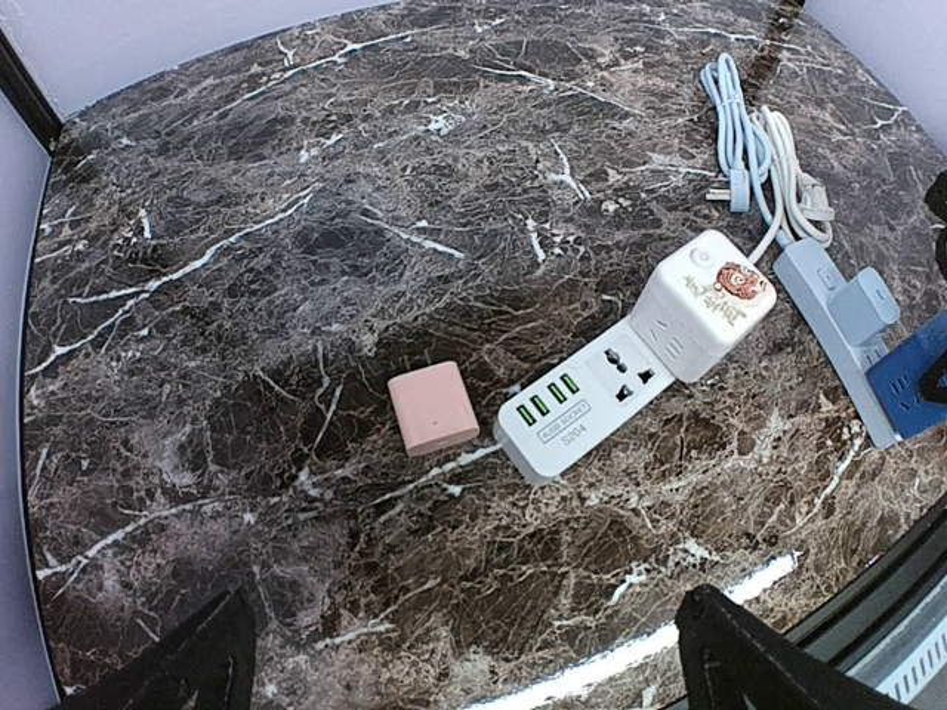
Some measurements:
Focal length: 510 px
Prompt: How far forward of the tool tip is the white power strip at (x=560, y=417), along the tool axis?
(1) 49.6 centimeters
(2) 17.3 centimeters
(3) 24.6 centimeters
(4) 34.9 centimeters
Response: (2)

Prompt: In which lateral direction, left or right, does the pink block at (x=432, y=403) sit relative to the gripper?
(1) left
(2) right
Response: (1)

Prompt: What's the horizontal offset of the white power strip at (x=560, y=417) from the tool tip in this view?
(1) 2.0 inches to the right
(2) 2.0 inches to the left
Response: (1)

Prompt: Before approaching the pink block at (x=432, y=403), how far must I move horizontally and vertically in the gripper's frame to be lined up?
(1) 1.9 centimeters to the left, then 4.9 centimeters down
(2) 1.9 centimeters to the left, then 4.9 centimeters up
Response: (1)

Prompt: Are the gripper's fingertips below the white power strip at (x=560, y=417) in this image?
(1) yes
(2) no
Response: (1)

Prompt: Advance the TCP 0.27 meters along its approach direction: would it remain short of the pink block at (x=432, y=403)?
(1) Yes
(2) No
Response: (2)

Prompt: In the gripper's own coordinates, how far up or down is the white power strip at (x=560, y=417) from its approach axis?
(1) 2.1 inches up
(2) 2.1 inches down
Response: (2)

